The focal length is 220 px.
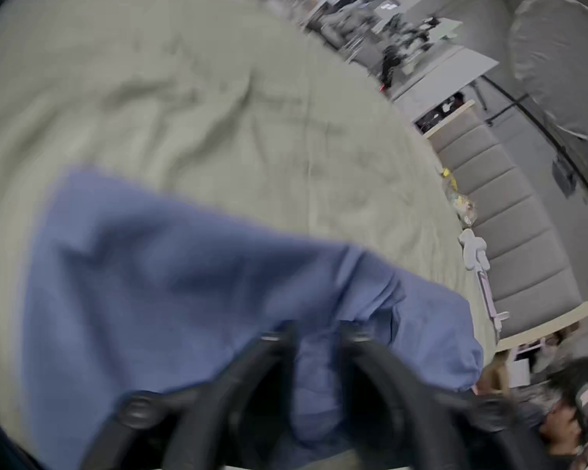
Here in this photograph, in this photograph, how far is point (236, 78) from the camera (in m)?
0.211

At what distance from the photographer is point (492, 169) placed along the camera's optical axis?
65.7 centimetres

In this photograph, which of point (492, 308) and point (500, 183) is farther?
point (500, 183)

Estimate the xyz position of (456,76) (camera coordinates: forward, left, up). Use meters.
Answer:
(1.736, -1.979, 1.988)

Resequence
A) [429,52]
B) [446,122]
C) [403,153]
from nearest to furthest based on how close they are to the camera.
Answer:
[403,153]
[446,122]
[429,52]

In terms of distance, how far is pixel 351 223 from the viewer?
0.228 m

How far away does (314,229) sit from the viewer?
7.52 inches

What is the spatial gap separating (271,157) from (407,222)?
0.246 m

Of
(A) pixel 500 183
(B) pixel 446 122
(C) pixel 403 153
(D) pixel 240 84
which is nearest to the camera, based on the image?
(D) pixel 240 84

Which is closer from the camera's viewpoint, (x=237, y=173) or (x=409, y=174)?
(x=237, y=173)

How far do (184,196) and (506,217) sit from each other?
1.000 m

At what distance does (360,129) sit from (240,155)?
0.302 meters

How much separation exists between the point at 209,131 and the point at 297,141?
10.3 centimetres

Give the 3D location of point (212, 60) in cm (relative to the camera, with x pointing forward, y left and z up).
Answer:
(20.0, 10.5, 20.7)

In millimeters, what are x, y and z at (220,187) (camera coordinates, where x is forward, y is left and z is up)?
(151, 54, 34)

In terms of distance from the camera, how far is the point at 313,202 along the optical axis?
205 mm

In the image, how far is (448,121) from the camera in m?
0.906

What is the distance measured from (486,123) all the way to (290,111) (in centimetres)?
113.0

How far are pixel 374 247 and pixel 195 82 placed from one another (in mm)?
260

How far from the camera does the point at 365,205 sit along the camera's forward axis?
0.263 m

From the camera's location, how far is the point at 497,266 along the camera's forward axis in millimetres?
583

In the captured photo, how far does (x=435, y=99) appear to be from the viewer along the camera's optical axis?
200.6 centimetres

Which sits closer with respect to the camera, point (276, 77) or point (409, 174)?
point (276, 77)
